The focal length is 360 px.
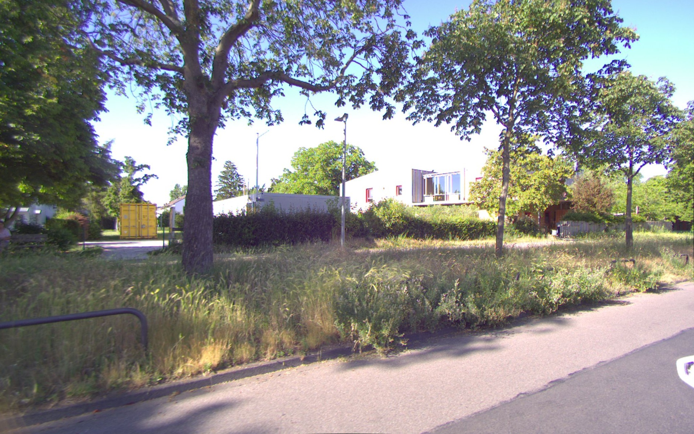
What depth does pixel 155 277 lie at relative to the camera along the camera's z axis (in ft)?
19.1

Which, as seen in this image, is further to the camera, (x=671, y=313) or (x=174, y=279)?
(x=671, y=313)

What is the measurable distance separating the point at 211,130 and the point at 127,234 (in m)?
24.7

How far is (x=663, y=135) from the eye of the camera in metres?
13.8

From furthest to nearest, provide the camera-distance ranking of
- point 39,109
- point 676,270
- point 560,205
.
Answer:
point 560,205 → point 676,270 → point 39,109

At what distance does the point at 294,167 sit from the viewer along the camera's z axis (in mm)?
61926

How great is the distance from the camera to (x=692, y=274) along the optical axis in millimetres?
11006

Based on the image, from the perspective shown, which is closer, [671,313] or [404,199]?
[671,313]

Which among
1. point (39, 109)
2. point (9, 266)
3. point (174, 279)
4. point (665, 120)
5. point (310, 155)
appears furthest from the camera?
point (310, 155)

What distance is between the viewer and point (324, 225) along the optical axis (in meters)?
17.6

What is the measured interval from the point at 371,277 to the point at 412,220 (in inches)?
616

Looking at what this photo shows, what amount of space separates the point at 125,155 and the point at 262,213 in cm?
4061

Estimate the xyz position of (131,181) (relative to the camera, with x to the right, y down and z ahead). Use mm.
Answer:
(-28967, -4888, 47189)

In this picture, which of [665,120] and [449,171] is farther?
[449,171]

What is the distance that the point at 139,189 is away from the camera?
155 ft

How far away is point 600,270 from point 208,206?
8306mm

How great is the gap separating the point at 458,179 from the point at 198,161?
38351 mm

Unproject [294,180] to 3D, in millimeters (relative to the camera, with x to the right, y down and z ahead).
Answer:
(-9485, -6381, 60894)

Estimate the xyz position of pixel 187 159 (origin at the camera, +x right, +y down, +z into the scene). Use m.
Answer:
(-2.81, -1.00, 6.16)

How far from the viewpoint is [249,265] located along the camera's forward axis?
6672 mm

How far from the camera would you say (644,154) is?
1380 cm

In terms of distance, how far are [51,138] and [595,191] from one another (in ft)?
126

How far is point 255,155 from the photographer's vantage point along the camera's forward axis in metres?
19.9
